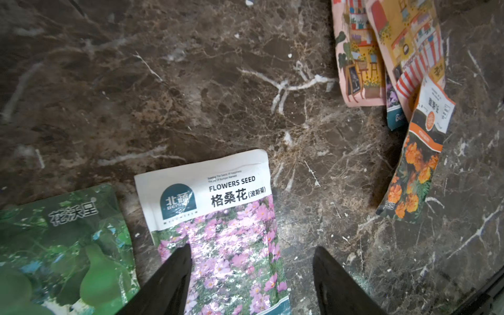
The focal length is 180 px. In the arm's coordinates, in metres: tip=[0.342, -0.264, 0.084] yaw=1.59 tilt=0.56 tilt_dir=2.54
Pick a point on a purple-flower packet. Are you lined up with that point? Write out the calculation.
Purple-flower packet: pixel (207, 202)
Going straight down, the gripper lands at: (224, 216)
Offset right in the picture ≈ -0.015 m
Offset up in the picture ≈ 0.012 m
Picture right, in the arm's axes = (cos(yaw), sin(yaw)) = (cos(1.59), sin(1.59)) = (-0.019, 1.000)
Picture up, in the arm's axes = (-sin(yaw), cos(yaw)) = (-1.000, -0.019)
Move = offset right · picture right + offset up · picture up = -0.015 · (-0.019, 1.000) + 0.012 · (-1.000, -0.019) = (-0.012, -0.015) m
New position = tip + move = (0.342, -0.264) + (-0.012, -0.015) = (0.330, -0.279) m
Distance to move = √((-0.012)² + (-0.015)²) = 0.019 m
Lined up (within 0.02 m)? 0.019 < 0.02, so yes
